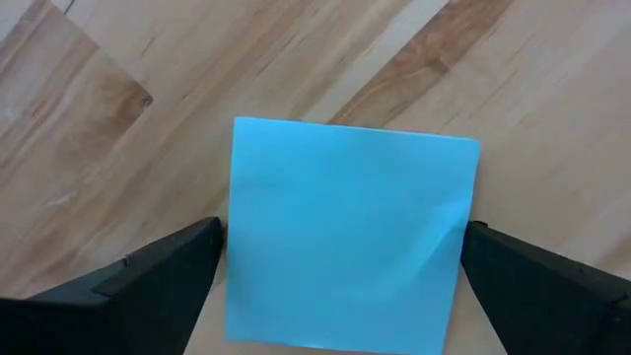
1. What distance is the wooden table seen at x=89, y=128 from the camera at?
4.2 inches.
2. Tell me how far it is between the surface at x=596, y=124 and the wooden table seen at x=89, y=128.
6.9 inches.
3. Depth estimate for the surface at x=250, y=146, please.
4.1 inches.
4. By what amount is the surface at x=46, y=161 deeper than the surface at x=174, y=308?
1.3 inches.
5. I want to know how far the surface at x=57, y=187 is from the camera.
4.4 inches.
